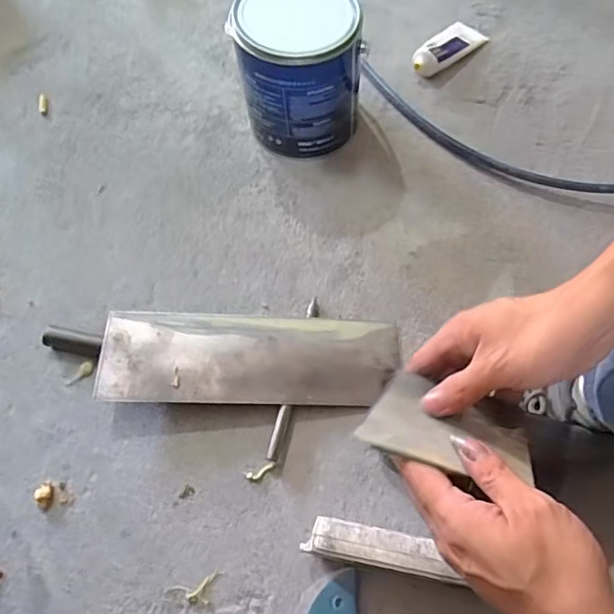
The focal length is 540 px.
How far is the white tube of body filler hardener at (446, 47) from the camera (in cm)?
80.2
